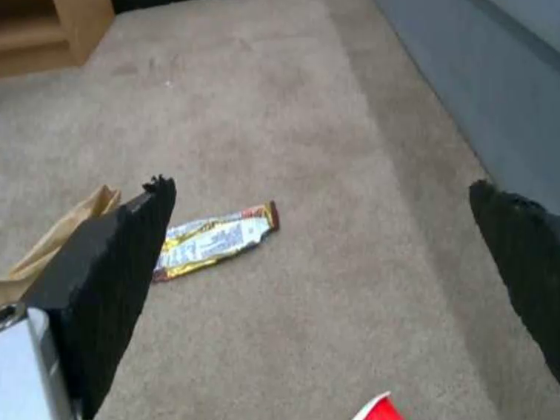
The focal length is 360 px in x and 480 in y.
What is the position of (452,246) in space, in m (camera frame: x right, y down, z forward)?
(0.217, 0.034, 0.443)

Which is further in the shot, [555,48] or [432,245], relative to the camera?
[432,245]

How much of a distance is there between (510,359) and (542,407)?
39mm

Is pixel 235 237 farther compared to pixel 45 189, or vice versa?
pixel 45 189

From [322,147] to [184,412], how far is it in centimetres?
37.1

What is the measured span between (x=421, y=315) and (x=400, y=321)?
0.93 inches

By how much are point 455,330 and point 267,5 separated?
0.934 metres

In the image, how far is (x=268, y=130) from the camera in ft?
2.163

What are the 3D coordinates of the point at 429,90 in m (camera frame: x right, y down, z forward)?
(0.288, -0.173, 0.674)

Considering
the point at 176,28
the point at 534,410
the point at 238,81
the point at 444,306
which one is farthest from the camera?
the point at 176,28

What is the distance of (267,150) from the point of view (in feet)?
2.036

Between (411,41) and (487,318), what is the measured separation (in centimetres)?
52.3

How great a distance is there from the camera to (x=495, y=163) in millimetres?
481

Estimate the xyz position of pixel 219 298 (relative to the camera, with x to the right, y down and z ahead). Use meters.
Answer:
(-0.073, 0.080, 0.443)

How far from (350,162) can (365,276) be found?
182 mm

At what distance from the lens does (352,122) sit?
25.19 inches

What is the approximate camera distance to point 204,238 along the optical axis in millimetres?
494

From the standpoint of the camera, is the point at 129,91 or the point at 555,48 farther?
the point at 129,91

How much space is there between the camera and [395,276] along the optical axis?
0.428m

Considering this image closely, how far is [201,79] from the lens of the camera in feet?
2.694

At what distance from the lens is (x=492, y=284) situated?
1.321 feet

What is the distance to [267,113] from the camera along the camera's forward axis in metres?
0.697

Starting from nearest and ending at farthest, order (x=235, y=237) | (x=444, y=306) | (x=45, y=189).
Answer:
(x=444, y=306), (x=235, y=237), (x=45, y=189)
